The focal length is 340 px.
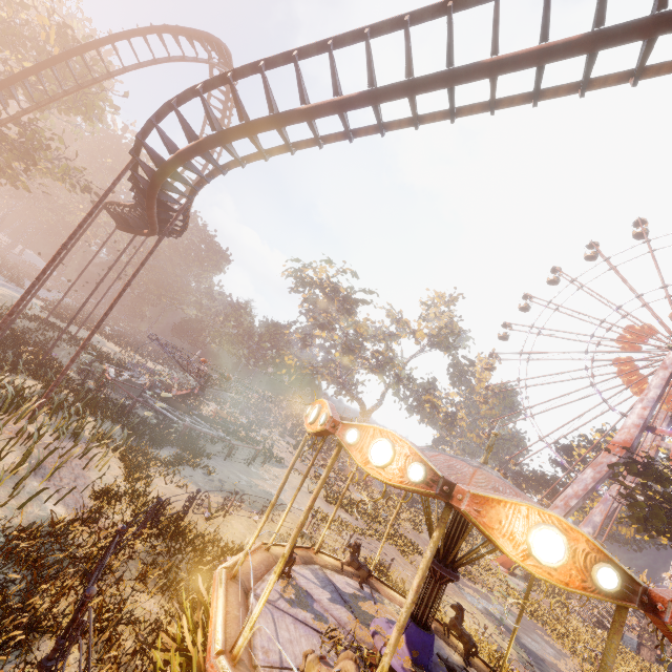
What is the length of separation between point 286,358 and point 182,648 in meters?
54.1

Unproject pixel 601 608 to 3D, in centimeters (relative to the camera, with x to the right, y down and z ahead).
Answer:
(2163, 2222, 2741)

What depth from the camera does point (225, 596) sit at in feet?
19.1

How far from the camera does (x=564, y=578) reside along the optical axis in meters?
3.47

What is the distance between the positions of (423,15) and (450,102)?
5.93ft

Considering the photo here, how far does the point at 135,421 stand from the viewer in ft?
52.5

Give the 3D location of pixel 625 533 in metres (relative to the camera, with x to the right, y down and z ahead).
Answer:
(33.74, 23.08, 39.19)

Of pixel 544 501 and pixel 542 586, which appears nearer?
pixel 542 586

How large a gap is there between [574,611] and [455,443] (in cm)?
4516

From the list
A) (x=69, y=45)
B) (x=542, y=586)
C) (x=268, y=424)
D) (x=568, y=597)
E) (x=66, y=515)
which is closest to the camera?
(x=66, y=515)

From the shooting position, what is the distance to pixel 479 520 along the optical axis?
375 centimetres

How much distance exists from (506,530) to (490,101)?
29.6ft

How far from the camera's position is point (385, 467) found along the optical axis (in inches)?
177

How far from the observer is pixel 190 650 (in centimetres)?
546

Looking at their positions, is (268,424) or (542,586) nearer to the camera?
(542,586)

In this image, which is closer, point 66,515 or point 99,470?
point 66,515

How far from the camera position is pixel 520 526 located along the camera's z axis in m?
3.67

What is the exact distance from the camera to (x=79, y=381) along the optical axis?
2016 cm

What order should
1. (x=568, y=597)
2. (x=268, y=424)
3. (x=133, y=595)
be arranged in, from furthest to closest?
(x=268, y=424) → (x=568, y=597) → (x=133, y=595)

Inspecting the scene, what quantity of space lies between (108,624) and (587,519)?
4546 centimetres

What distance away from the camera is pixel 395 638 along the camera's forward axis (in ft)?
12.3

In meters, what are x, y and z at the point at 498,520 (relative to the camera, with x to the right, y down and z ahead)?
(1.80, 2.04, 3.73)

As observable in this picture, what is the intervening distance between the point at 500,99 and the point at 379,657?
41.1 ft
